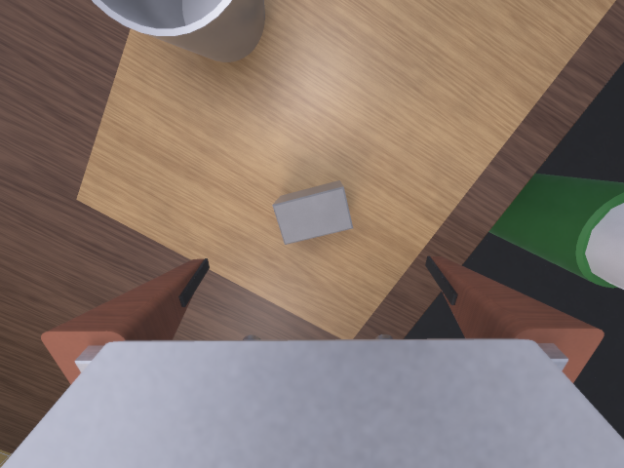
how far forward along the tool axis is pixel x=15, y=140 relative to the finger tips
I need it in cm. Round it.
Measured along the approach axis, the fingertips are short of pixel x=15, y=140 by 13 cm.

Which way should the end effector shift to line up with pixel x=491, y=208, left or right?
Aligning the TCP with pixel x=491, y=208 requires a shift to the right.

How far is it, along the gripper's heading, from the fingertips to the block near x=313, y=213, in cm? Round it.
Only counting the approach direction, the block near x=313, y=213 is forward of the fingertip plane by 7 cm.

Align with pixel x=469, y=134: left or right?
With respect to the fingers, pixel x=469, y=134 is located on the right.

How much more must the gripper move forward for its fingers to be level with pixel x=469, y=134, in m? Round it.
To be level with pixel x=469, y=134, the gripper must still advance 0.12 m.

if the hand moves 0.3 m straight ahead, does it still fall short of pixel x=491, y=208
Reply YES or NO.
NO

